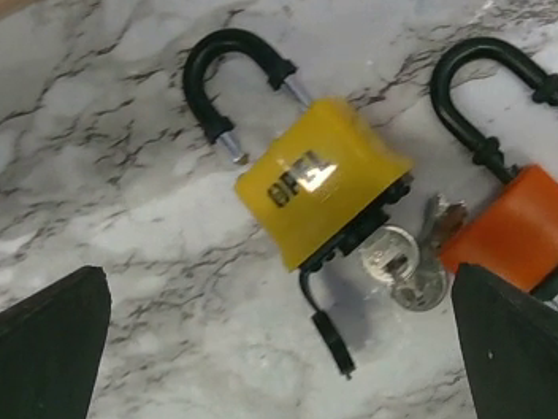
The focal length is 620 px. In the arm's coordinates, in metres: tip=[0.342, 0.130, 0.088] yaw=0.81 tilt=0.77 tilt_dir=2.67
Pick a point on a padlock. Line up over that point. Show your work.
Padlock: pixel (321, 189)
Where the gripper would land: (321, 247)
Error right in the picture ≈ 0.000 m
Error up in the picture ≈ 0.018 m
Picture right, in the arm's axes = (cos(yaw), sin(yaw)) = (cos(0.81), sin(0.81)) = (0.689, 0.724)
Picture up, in the arm's axes = (-sin(yaw), cos(yaw)) = (-0.724, 0.689)
Move = error right * picture right + error up * picture up = 0.000 * (0.689, 0.724) + 0.018 * (-0.724, 0.689) = (-0.013, 0.012) m
Goal = tip + move = (0.342, 0.130) + (-0.013, 0.012) = (0.329, 0.142) m
Length of the move = sqrt((-0.013)^2 + 0.012^2) = 0.018 m
Lined up to begin with (within 0.02 m)? 0.018 < 0.02, so yes
